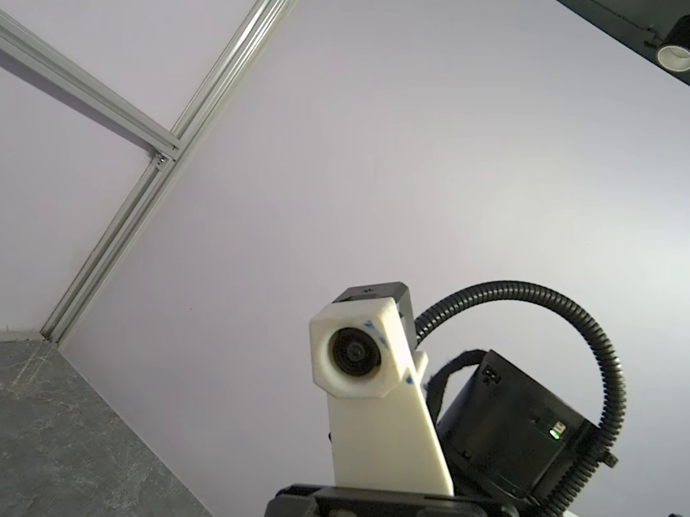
How far off is the point at [619, 46] from whoever took this picture in cm? Leave out the unit.
Answer:
70.7
Of the point at [40, 449] and the point at [456, 139], which sits deeper in the scene?
Answer:
point at [456, 139]
Is the point at [337, 169] nearer to the camera than the point at [322, 326], or the other way round?
Answer:
point at [322, 326]
Could you estimate how far the point at [660, 354] is from the camera in cm? Leave out the unit.
Answer:
64.5
The point at [311, 497] is less than 40 cm from camera, true? Write 1 for yes and 0 for no.
Answer:
1
